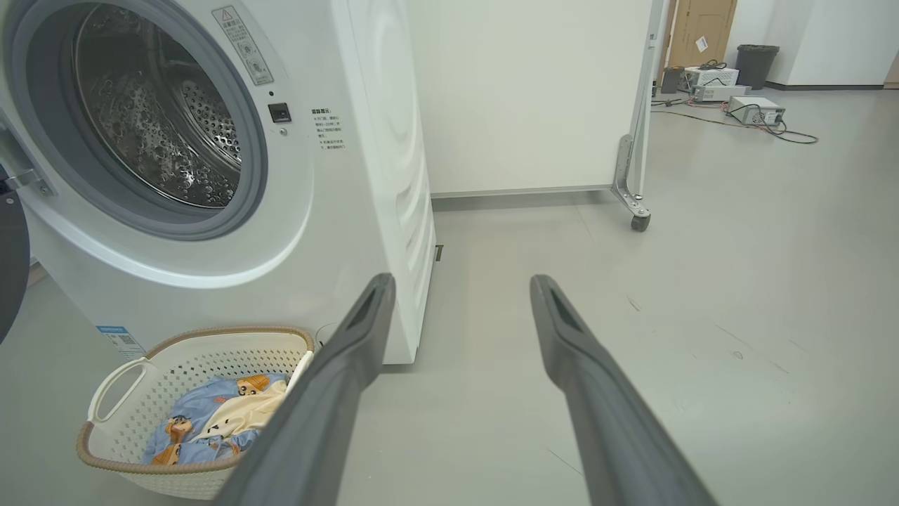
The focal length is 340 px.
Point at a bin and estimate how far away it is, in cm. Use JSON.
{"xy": [755, 63], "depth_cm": 214.6}
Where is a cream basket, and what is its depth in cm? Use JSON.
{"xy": [182, 351], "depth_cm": 51.5}
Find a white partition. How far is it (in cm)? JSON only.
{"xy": [534, 91], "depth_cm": 87.3}
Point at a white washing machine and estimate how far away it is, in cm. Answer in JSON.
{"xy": [366, 176], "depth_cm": 39.6}
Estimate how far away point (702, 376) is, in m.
0.537
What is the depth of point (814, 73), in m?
2.082
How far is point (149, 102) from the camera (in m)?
0.617
